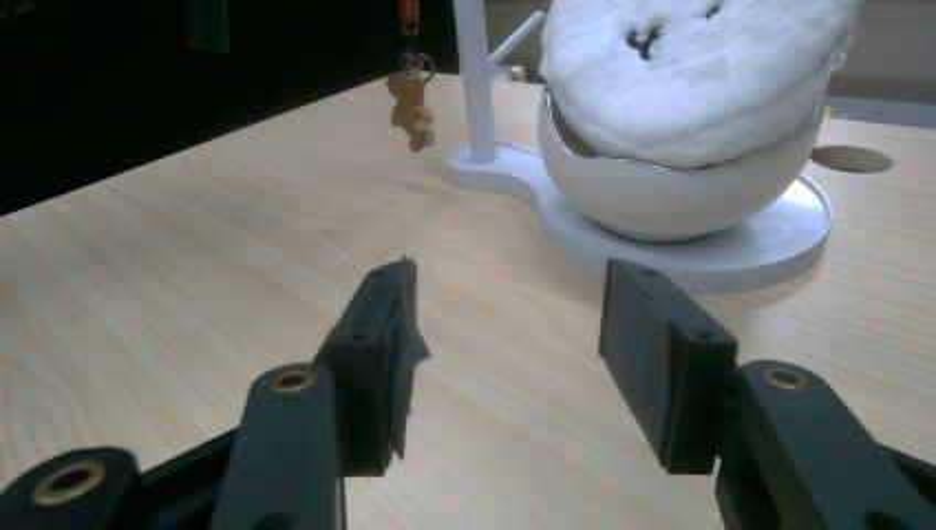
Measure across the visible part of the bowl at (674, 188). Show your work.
Physical span ≈ 11.4 cm
Edge pixels: (544, 160), (787, 189)
Span in pixels = √((787 - 544)² + (189 - 160)²) = 245 px
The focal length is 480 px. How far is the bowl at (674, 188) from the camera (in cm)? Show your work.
Depth = focal length · physical span / span in pixels = 480 · 11.4 / 245 = 22.3 cm
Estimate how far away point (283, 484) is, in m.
0.050
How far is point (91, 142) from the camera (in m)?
0.621
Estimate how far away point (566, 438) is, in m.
0.183
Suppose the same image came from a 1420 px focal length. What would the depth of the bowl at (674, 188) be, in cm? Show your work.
Depth = focal length · physical span / span in pixels = 1420 · 11.4 / 245 = 66.1 cm
